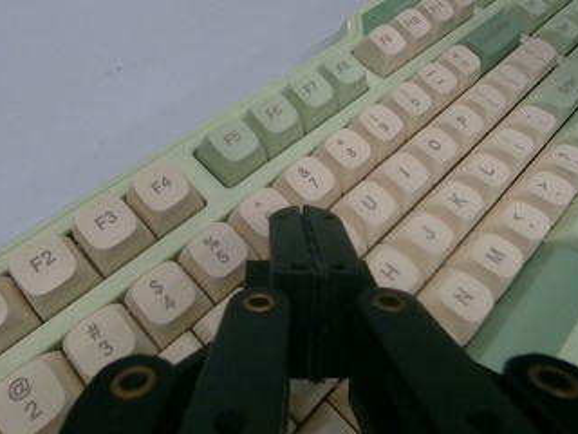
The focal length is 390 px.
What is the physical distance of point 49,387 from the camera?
0.285 ft

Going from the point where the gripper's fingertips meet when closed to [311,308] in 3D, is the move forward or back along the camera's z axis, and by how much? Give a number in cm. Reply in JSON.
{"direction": "back", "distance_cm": 3.8}

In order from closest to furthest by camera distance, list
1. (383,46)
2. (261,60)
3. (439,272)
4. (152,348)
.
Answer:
(152,348) → (439,272) → (383,46) → (261,60)

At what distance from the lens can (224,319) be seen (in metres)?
0.07

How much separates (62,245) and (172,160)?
0.149 ft

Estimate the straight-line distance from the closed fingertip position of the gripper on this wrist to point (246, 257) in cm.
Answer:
1.4

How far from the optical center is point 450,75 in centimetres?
16.4

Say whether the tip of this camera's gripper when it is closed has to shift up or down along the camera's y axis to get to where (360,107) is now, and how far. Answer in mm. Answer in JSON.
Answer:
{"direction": "up", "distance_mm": 50}

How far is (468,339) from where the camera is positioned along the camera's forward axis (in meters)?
0.11

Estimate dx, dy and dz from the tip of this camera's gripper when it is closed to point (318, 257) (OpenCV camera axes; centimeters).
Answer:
(0.5, 0.1, -3.4)

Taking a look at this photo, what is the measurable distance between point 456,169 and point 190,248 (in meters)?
0.10

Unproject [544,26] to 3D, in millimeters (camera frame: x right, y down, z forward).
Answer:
(121, -91, 196)

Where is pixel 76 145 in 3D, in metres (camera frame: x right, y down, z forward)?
(-0.096, -0.032, 0.170)

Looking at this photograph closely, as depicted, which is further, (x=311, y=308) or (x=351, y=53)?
(x=351, y=53)

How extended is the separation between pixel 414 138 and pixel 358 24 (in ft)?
0.24

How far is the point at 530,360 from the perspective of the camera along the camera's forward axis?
0.204 feet

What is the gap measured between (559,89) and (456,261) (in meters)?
0.10

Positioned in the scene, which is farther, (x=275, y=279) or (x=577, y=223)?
(x=577, y=223)

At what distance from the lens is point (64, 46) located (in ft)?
0.68

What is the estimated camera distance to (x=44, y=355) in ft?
0.30

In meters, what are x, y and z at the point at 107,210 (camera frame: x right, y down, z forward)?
(-0.052, -0.002, 0.109)

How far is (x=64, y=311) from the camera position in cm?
10.1

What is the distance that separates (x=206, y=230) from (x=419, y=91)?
0.331 feet

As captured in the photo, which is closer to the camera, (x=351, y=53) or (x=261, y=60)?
(x=351, y=53)

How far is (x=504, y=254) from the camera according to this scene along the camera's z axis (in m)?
0.12

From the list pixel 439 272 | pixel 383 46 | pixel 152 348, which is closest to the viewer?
pixel 152 348

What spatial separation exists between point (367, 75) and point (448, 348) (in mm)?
134
